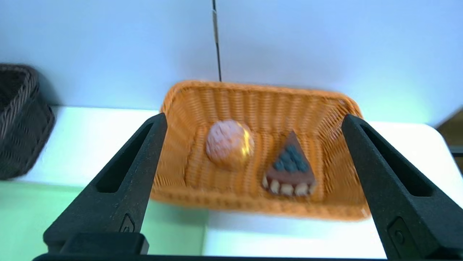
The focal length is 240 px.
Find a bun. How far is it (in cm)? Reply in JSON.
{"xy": [228, 144], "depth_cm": 34.0}
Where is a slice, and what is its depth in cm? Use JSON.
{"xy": [290, 169], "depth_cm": 32.2}
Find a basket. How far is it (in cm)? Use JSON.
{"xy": [253, 105], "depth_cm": 39.8}
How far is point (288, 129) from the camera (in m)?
0.418
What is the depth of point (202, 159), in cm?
39.2
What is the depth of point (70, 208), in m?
0.071
